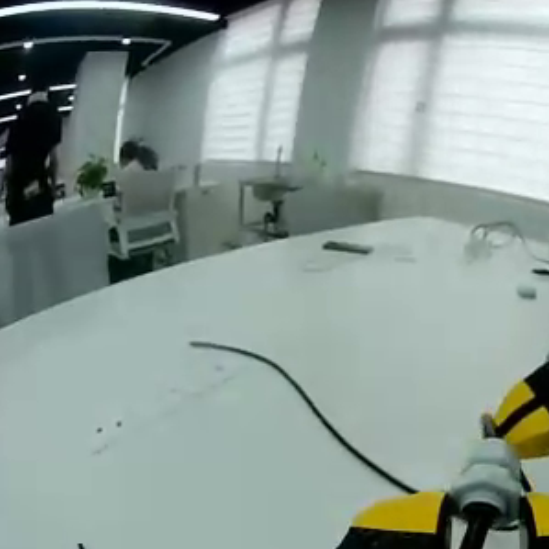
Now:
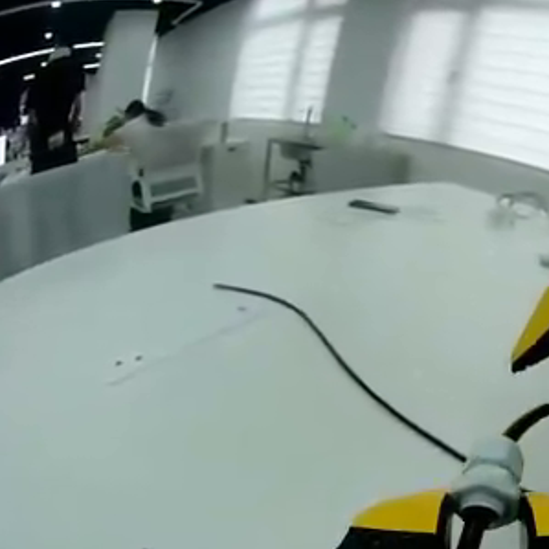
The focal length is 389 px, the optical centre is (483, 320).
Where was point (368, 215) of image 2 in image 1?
[342, 257]
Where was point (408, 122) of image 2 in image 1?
[379, 156]
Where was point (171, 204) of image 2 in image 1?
[149, 250]
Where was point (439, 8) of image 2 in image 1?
[403, 38]
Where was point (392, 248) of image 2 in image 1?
[367, 292]
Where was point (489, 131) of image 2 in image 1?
[459, 160]
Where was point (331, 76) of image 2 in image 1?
[300, 113]
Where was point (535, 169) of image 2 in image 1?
[507, 196]
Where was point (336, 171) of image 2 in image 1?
[310, 210]
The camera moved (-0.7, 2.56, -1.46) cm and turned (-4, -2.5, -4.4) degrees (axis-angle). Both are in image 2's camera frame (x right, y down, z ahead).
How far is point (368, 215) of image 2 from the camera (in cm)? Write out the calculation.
In image 1: (342, 257)
Lens distortion: too large to triangulate
Depth ≈ 116.6 cm
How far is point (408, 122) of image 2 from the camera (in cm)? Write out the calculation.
In image 1: (379, 156)
Lens distortion: too large to triangulate
Depth ≈ 268.7 cm
